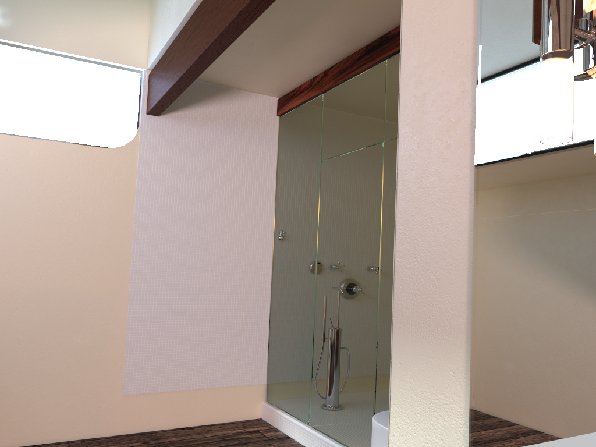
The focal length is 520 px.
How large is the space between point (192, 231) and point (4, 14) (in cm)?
180

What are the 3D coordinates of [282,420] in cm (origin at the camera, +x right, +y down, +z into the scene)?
(-11, 126, 369)

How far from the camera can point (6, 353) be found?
317 centimetres

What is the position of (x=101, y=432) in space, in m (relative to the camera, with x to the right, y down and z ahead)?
(-1.31, 1.25, 3.44)

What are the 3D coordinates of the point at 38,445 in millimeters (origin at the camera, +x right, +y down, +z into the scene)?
(-1635, 1267, 3245)

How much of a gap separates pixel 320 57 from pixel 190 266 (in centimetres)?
170

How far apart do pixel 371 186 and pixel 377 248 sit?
0.37 metres

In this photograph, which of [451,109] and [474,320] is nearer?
[474,320]

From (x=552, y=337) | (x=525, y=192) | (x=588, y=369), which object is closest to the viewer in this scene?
(x=588, y=369)

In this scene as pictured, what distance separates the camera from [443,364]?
976 mm

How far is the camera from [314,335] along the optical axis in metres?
3.42

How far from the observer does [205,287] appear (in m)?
3.77

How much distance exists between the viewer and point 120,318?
11.4ft

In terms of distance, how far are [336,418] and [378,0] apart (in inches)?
93.2

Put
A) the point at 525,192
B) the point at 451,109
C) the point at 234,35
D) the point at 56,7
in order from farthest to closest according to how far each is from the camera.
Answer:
the point at 56,7, the point at 234,35, the point at 451,109, the point at 525,192

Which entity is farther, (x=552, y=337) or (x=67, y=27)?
(x=67, y=27)

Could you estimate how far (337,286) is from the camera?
3.20m

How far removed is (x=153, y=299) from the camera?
3593mm

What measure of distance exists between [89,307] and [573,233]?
3.21 meters

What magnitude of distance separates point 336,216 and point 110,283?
1.58 metres

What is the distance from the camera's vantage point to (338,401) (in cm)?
313

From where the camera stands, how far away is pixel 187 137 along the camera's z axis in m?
3.76

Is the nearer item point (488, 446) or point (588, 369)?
point (588, 369)
